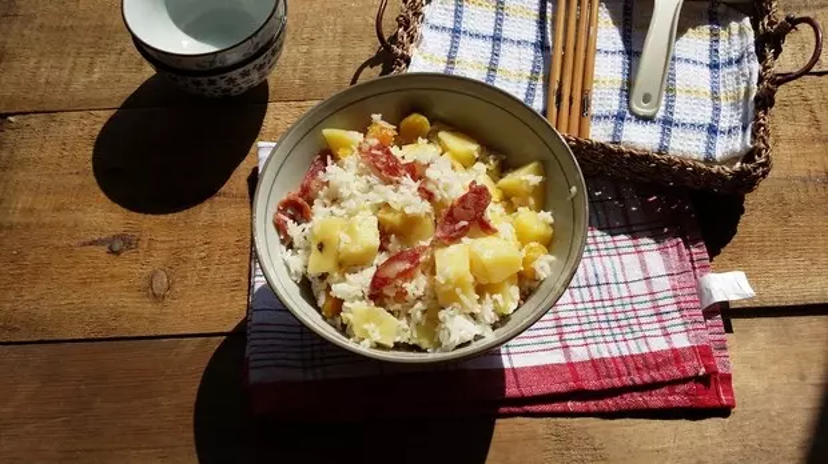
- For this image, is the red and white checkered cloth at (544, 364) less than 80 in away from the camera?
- Yes.
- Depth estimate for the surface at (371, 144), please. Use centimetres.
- 73.4 cm.
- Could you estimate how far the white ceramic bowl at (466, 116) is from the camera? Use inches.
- 30.0 in.
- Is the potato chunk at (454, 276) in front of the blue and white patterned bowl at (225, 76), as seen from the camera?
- Yes.
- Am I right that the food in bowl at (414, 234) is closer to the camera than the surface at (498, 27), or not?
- Yes.
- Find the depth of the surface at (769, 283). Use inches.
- 32.2 in.
